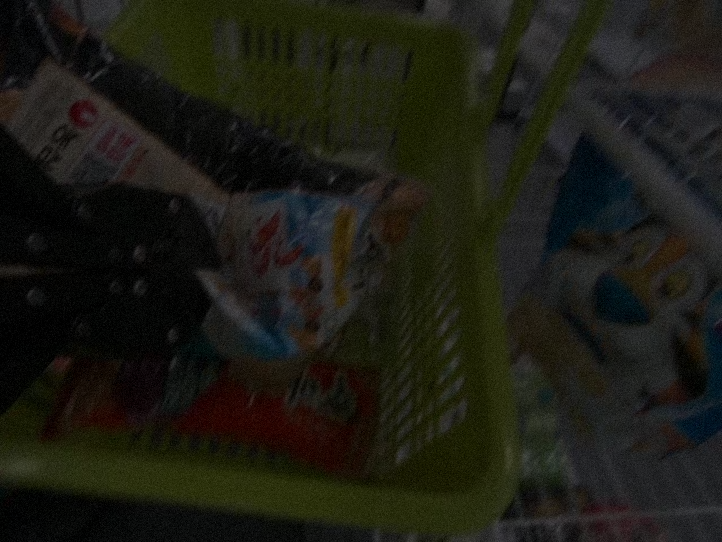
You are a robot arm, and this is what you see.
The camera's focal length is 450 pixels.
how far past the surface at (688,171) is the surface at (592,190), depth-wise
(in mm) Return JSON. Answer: {"estimate_mm": 59}
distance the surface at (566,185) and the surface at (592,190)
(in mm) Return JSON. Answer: {"estimate_mm": 46}
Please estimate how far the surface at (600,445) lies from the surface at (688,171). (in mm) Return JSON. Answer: {"estimate_mm": 242}
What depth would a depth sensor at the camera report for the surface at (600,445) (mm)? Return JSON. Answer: {"estimate_mm": 394}
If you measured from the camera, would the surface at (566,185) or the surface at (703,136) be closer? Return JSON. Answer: {"estimate": "surface at (703,136)"}
